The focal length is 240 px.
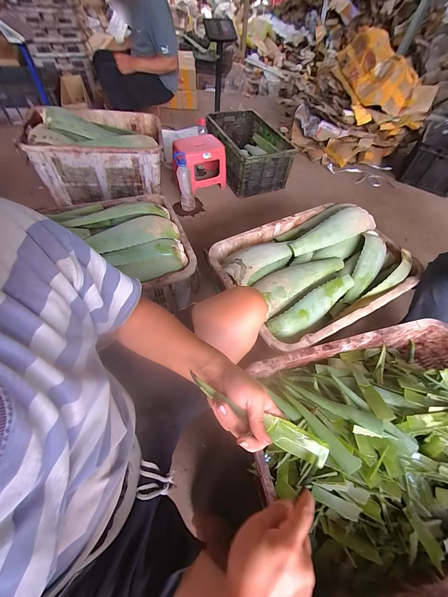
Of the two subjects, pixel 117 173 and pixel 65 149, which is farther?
pixel 117 173

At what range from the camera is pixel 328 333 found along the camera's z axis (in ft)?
2.324

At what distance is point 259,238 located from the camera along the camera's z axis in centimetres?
97.2

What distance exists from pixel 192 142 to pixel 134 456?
1735 millimetres

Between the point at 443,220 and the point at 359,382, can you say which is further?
the point at 443,220

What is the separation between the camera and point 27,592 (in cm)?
21.5

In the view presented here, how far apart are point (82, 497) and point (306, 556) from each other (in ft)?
0.884

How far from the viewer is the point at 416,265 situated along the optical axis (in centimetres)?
88.8

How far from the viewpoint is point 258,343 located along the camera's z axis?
713 mm

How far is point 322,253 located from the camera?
0.931 metres

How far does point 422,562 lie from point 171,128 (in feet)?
9.109

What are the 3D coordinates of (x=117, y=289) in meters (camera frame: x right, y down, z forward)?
(-0.170, -0.014, 0.387)

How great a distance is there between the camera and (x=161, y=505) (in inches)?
17.65

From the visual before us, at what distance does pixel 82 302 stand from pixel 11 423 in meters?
0.152

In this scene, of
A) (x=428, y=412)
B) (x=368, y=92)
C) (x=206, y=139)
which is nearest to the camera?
(x=428, y=412)

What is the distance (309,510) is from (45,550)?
277mm

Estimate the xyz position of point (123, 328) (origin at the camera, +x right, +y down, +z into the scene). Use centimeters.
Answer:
(-18.2, 5.3, 43.8)

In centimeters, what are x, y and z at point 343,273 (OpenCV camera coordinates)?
(43.1, -9.1, 86.9)

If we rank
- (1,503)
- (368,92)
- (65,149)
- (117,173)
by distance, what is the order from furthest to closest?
(368,92), (117,173), (65,149), (1,503)

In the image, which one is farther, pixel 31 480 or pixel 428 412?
pixel 428 412

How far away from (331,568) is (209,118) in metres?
2.192

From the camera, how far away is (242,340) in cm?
52.2

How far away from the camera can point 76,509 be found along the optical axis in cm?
29.5
